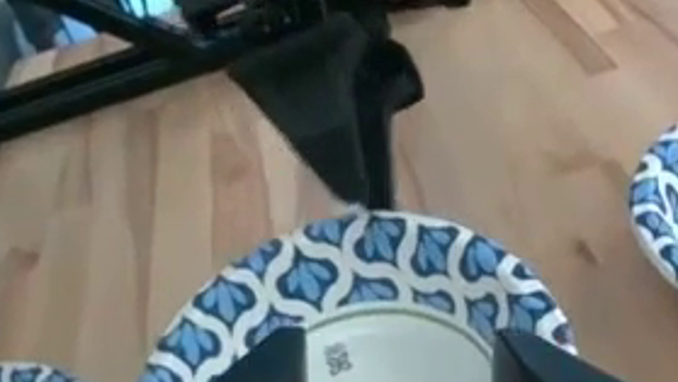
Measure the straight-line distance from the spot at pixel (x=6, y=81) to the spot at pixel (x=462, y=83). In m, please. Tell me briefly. Between the spot at pixel (x=6, y=81) and the spot at pixel (x=462, y=83), the distance is 0.532 meters.
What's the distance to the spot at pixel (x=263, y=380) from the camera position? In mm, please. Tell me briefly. The camera is separated from the spot at pixel (x=263, y=380) by 85 millimeters.
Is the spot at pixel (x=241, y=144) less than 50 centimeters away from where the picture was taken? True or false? false
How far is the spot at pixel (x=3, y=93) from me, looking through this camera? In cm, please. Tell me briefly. The range from the camera to the spot at pixel (x=3, y=93) is 80.1 centimeters.
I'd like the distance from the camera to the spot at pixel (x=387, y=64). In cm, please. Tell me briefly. The z-distance from the camera to the spot at pixel (x=387, y=64) is 40.4 centimeters.
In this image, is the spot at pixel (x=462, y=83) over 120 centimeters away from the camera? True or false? false
